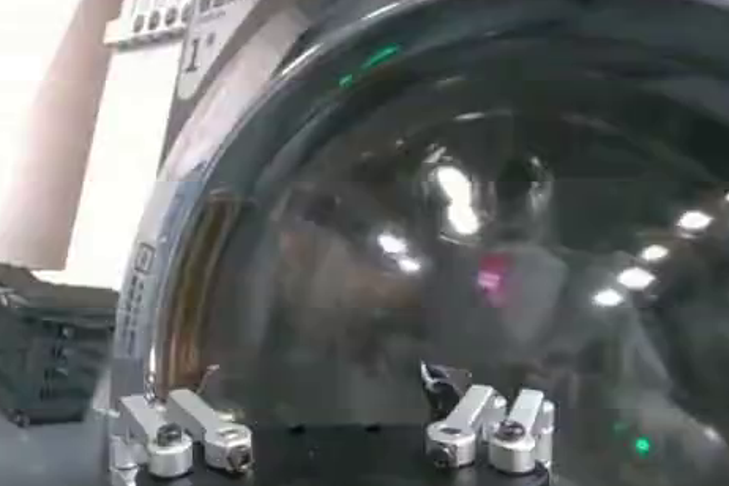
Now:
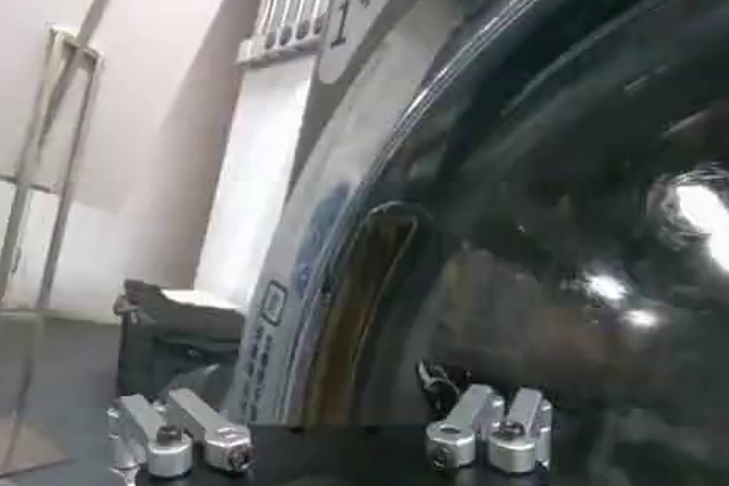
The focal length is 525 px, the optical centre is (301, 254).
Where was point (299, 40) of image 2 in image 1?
[167, 25]
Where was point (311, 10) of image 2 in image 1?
[178, 1]
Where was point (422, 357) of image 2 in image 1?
[249, 295]
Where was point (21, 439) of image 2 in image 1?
out of view
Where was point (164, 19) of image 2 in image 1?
out of view
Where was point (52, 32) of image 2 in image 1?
out of view
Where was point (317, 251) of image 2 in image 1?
[175, 224]
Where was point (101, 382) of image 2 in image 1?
out of view
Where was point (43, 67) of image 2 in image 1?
out of view
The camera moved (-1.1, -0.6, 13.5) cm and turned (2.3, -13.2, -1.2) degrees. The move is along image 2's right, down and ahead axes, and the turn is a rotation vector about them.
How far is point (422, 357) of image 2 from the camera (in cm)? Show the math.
In image 1: (249, 295)
Lens distortion: small
Corrected for the turn = (249, 295) rotated by (-2.3, 13.2, 1.2) degrees = (369, 317)
Disparity in x = 369 - 422 = -53 px
Pixels from centre = 369 - 301 = 68 px
Depth = (focal length * move right - pixels from centre * move ahead) / disparity = (525 * (-1.1) - 68 * 13.5) / (-53) = (-577.5 - 918) / (-53) = -1495.5 / (-53) = 28.2 cm
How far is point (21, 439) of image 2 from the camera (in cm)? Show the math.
In image 1: out of view, so can't triangulate
Depth: about 139.8 cm
